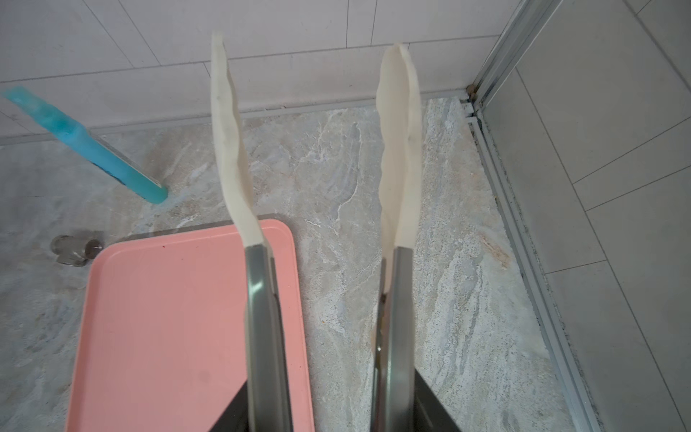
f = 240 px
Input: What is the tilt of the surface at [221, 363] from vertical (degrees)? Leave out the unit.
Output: 90
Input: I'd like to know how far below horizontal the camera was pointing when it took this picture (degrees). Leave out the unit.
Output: 67
